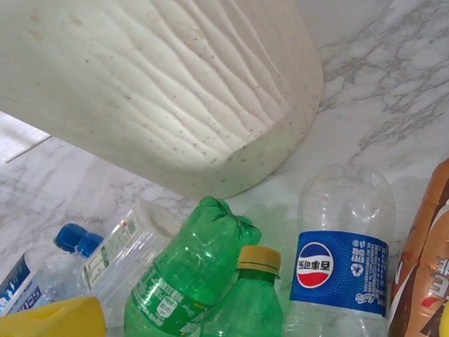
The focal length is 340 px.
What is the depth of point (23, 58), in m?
0.17
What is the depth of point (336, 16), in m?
0.37
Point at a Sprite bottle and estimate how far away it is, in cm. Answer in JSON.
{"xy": [186, 279], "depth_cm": 24.8}
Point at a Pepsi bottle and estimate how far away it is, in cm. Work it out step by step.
Pixel: (335, 323)
Edges: (294, 275), (385, 281)
Size in pixels = sqrt((385 - 294)^2 + (281 - 275)^2) = 91 px
Actual size ≈ 5.2 cm
Depth = focal length * actual size / size in pixels = 340 * 5.2 / 91 = 19.4 cm
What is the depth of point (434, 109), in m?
0.26
